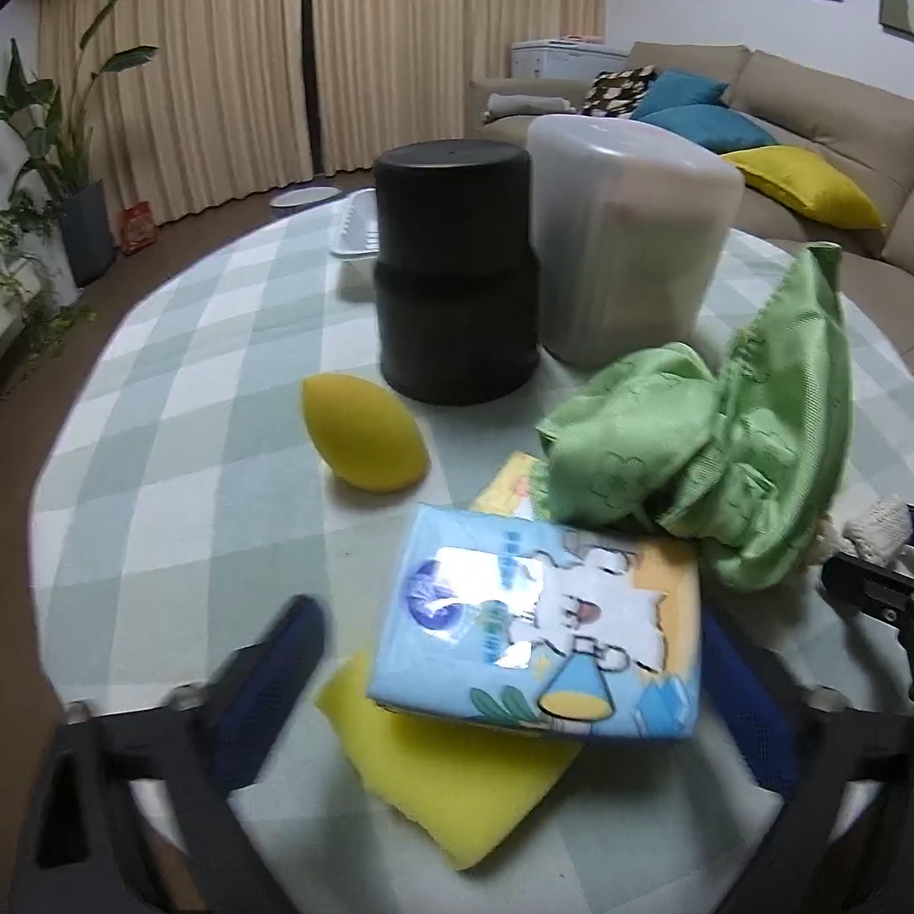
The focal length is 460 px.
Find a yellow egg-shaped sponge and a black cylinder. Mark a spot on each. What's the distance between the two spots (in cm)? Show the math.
Yellow egg-shaped sponge: pixel (363, 434), depth ≈ 16.1 cm
Black cylinder: pixel (456, 271), depth ≈ 17.0 cm
Gap in the image plane ≈ 7.4 cm
Depth gap = 17.0 − 16.1 = 0.9 cm
Distance = √(gap in the image plane² + depth gap²) = √(7.4² + 0.9²) = 7.5 cm
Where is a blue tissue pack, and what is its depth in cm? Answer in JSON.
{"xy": [545, 631], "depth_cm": 9.5}
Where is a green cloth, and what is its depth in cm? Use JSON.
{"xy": [716, 460], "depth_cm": 9.5}
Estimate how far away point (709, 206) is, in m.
0.164
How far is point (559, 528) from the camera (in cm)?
11.0
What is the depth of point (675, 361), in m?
0.126
